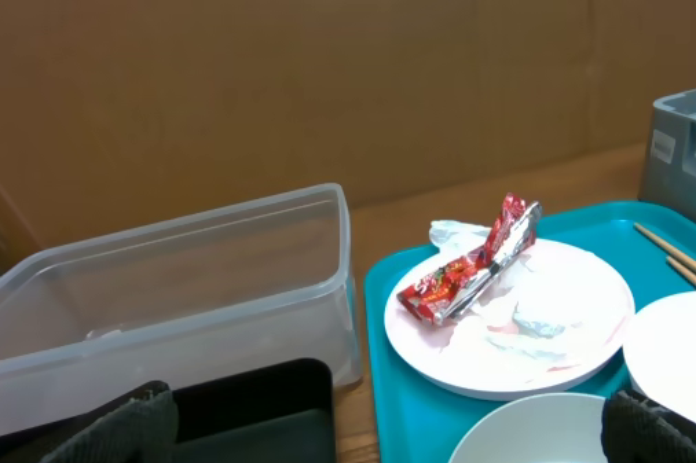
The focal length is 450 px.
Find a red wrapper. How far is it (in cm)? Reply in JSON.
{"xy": [425, 297], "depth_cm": 35.6}
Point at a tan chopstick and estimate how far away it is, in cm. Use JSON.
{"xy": [682, 258], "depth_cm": 37.4}
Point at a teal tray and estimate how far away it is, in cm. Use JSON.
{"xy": [425, 416], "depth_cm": 29.7}
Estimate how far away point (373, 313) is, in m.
0.392
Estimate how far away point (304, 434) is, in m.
0.302
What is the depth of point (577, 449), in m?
0.236
